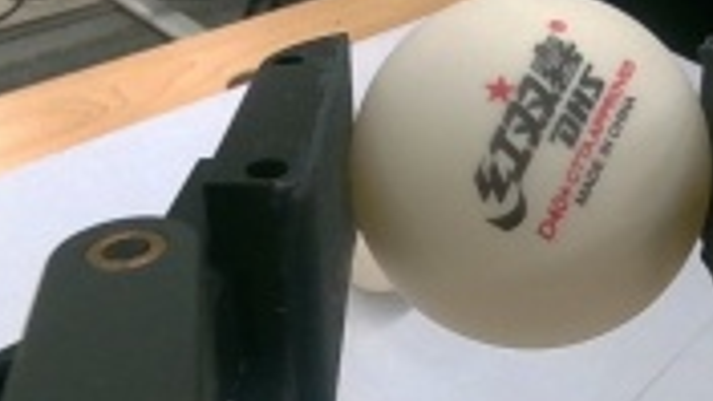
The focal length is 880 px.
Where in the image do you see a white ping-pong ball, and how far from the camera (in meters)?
(532, 164), 0.099 meters

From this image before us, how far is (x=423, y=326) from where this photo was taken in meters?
0.388

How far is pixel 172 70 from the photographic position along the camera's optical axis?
597 mm

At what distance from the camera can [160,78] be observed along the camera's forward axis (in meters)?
0.586

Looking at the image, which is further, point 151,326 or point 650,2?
point 650,2

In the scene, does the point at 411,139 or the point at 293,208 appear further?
the point at 411,139

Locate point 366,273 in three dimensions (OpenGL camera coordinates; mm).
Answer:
(6, -32, -388)

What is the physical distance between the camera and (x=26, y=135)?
527 millimetres

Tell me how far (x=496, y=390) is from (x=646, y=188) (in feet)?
0.901

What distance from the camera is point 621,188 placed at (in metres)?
0.099

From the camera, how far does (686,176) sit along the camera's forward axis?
10.1 cm

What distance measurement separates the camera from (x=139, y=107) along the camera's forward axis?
0.559 m

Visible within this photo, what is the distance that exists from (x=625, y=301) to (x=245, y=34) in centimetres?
57.0

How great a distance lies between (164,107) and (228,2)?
1708 mm

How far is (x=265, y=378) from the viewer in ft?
0.296

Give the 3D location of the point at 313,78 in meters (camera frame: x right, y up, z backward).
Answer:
(-0.005, 0.014, -0.105)

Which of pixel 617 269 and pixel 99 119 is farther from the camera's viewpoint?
pixel 99 119

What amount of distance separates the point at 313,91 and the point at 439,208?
0.020m
